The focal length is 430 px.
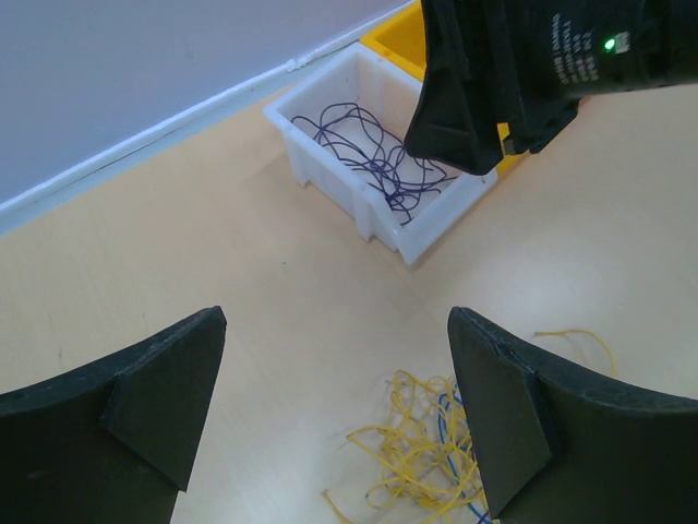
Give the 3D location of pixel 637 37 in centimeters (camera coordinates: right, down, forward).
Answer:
(10.3, -8.3, 15.2)

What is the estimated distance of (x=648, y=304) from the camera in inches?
14.03

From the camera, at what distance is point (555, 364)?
0.09m

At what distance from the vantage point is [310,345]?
36.0 cm

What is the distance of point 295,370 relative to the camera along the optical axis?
0.35 meters

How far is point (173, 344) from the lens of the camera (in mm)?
109

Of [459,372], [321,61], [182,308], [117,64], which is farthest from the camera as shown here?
[321,61]

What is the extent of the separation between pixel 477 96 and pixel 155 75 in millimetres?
370

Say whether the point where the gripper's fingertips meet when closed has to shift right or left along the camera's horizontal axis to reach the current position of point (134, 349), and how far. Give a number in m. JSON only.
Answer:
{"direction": "left", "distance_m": 0.047}

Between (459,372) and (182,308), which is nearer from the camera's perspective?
(459,372)

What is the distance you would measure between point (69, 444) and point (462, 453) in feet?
0.99

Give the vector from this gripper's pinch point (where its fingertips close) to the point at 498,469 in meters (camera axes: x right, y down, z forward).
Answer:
(0.041, 0.033, -0.047)

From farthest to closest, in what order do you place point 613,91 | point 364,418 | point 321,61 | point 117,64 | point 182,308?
point 321,61 → point 117,64 → point 182,308 → point 364,418 → point 613,91

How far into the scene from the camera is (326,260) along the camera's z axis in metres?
0.39

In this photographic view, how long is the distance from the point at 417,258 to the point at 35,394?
0.33 meters

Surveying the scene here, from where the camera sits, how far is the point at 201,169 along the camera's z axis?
447 millimetres

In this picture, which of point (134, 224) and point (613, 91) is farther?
point (134, 224)

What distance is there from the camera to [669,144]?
0.42 metres

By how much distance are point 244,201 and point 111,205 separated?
14.0 centimetres

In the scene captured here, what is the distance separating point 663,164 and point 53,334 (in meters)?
0.59

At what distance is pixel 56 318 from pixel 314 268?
240 millimetres

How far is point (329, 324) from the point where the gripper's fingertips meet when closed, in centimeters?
22.0

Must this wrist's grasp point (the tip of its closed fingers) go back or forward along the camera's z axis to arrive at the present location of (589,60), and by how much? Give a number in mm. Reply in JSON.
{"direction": "forward", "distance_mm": 19}

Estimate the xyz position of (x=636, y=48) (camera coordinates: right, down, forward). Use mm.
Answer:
(104, -80, 154)

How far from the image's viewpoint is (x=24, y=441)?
0.197ft

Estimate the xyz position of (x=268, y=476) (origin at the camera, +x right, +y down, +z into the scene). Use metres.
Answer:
(-0.063, 0.157, 0.320)
